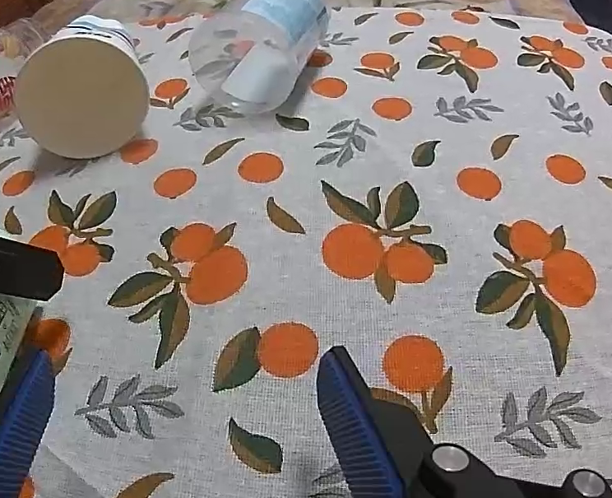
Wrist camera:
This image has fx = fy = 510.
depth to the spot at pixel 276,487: 5.6 inches
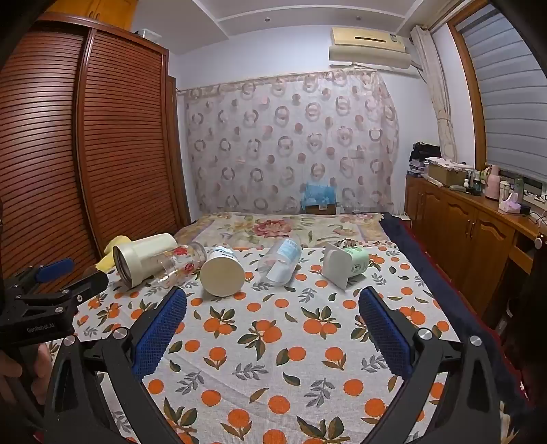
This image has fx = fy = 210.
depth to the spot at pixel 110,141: 30.6 inches
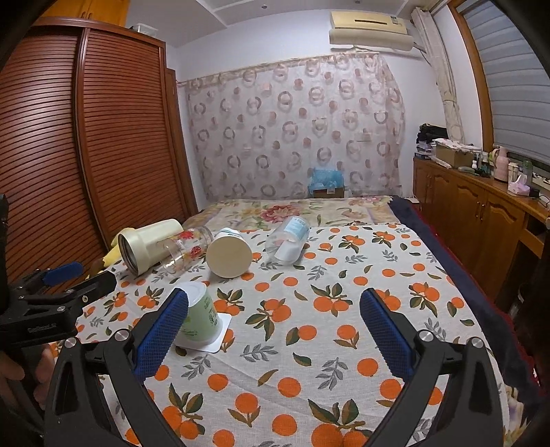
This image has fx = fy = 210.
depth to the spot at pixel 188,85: 74.8 inches
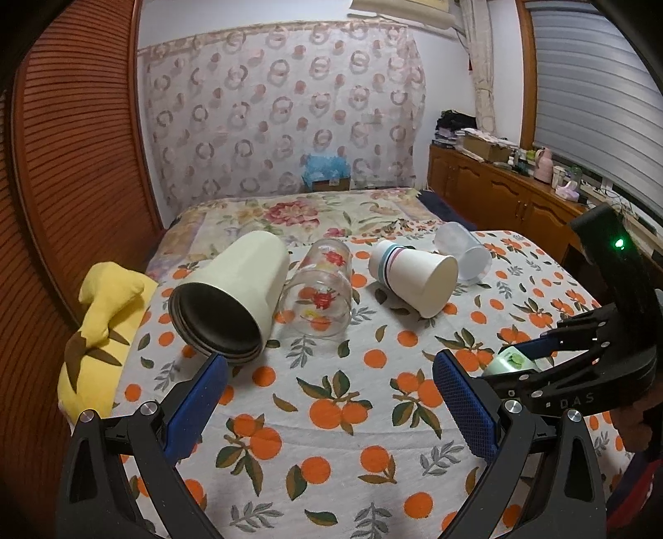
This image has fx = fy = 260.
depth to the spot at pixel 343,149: 76.0 inches
